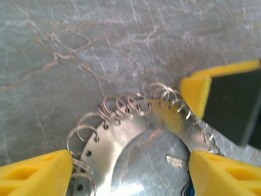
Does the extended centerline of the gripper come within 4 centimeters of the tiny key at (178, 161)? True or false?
False.

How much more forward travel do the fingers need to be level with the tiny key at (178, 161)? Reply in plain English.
The forward offset of the tiny key at (178, 161) from the gripper's fingertips along the gripper's pointing direction is 4.8 centimeters.

